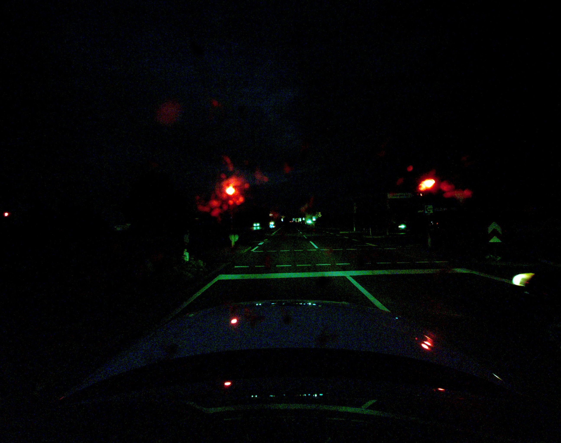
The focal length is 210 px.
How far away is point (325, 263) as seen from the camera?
24.3ft

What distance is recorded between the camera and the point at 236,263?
773 centimetres

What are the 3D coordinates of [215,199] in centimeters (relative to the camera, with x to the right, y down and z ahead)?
(-1213, -351, 3683)

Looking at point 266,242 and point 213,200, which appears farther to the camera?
point 213,200

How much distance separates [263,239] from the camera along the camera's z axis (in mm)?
18209

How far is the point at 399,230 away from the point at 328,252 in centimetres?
1766

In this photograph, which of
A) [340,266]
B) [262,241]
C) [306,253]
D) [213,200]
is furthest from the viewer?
[213,200]

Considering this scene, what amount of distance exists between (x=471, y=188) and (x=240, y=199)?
12.5 m

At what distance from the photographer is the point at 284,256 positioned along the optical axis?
30.1 feet

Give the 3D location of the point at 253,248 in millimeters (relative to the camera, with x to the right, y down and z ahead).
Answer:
(-1758, 1605, 12031)

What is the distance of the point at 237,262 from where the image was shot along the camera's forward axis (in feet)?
26.4

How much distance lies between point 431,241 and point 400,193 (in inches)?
248

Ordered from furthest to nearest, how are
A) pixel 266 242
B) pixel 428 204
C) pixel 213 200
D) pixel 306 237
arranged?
pixel 213 200
pixel 306 237
pixel 266 242
pixel 428 204

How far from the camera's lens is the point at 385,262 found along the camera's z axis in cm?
735

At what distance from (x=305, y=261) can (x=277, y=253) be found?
264 centimetres

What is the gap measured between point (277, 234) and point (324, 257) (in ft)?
55.3

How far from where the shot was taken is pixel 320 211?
1846 inches

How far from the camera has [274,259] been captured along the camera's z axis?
8569mm

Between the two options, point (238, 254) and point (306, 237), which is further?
point (306, 237)

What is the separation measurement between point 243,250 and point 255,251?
0.70 meters

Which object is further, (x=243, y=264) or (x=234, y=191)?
(x=234, y=191)

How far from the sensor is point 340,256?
8.92 m

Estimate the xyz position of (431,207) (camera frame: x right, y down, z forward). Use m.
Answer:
(7.85, -0.69, 11.17)
